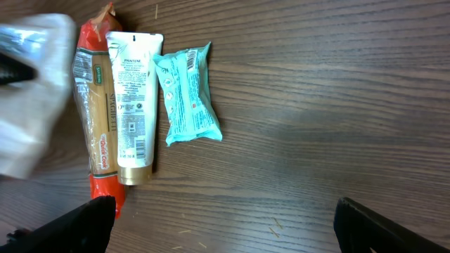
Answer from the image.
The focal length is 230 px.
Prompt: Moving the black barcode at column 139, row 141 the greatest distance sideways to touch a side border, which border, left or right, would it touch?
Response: right

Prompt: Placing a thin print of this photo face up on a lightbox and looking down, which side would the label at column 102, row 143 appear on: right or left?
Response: left

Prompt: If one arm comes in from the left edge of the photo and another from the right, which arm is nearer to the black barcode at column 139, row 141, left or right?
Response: left

